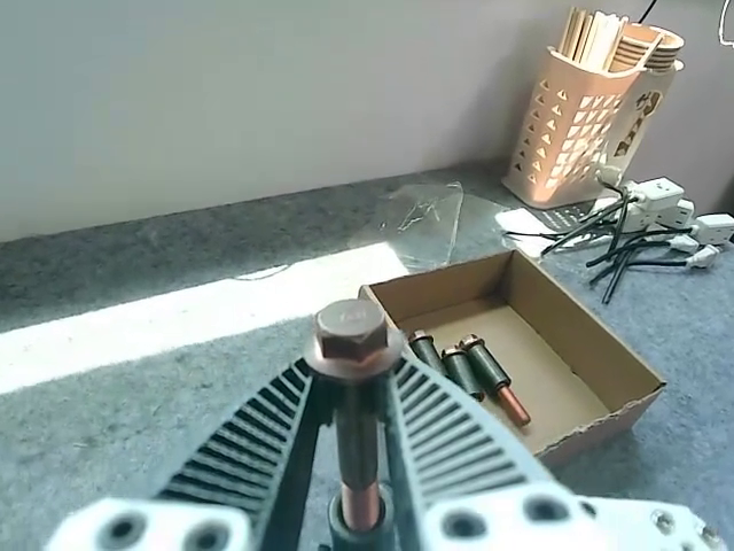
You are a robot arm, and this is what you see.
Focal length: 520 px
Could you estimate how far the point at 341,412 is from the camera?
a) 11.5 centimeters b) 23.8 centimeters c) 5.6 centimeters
a)
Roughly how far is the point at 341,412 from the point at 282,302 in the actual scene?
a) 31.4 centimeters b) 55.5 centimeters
a)
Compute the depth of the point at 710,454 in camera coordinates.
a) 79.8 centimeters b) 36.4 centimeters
b)
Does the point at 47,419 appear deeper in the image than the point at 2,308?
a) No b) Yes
a)
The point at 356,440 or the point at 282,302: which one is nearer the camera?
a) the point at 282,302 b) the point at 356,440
b)
